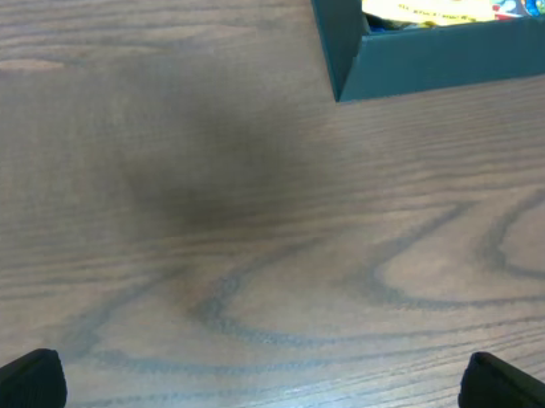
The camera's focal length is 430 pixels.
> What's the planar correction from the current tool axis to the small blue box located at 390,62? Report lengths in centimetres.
right by 8.9 centimetres / up by 4.1 centimetres
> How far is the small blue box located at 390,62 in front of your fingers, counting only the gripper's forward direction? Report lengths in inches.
9.4 inches
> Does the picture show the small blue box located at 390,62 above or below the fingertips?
above
